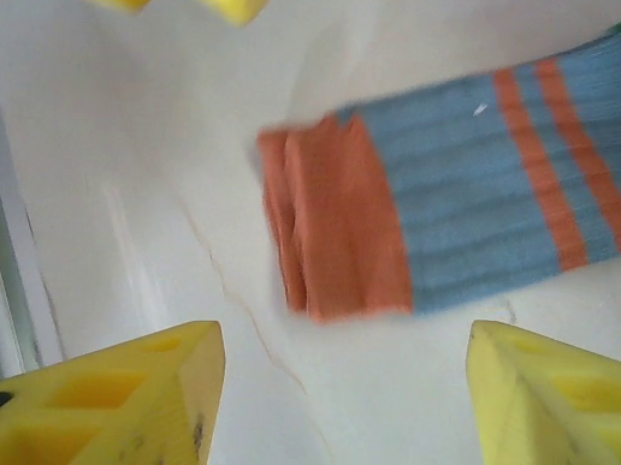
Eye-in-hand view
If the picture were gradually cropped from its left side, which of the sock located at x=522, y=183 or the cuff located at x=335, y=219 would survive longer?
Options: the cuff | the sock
the sock
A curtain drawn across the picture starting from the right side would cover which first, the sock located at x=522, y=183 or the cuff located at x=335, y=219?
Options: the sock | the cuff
the sock
